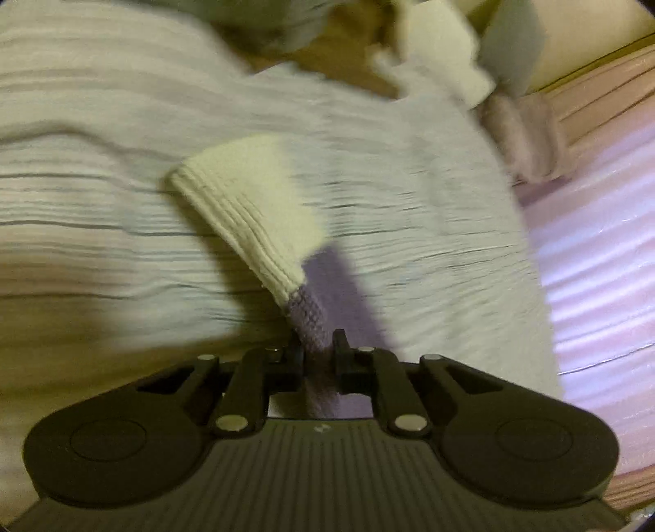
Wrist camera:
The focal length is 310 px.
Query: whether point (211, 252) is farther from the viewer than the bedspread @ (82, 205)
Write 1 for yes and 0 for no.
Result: 1
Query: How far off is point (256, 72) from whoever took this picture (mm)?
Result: Point (256, 72) sits about 176 millimeters away.
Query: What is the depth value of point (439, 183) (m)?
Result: 0.368 meters, roughly.
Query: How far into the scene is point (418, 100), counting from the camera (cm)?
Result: I'd say 40.2 centimeters.
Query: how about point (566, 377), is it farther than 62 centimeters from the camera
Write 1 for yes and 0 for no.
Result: 1
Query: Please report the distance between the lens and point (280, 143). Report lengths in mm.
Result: Point (280, 143) sits about 186 millimeters away.
